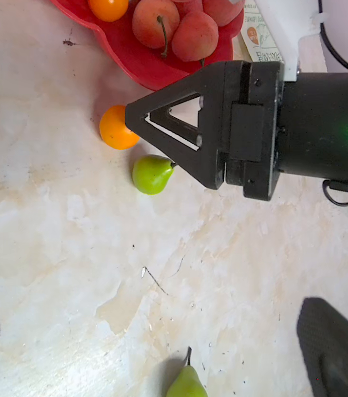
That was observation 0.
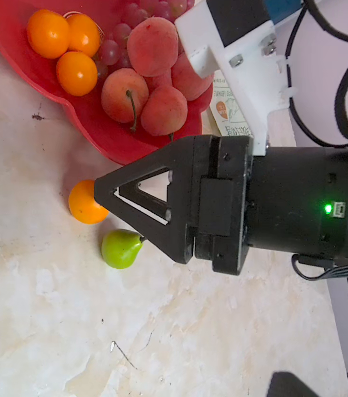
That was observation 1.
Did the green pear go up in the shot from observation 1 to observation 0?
yes
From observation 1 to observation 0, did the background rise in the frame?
yes
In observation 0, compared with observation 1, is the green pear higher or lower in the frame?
higher
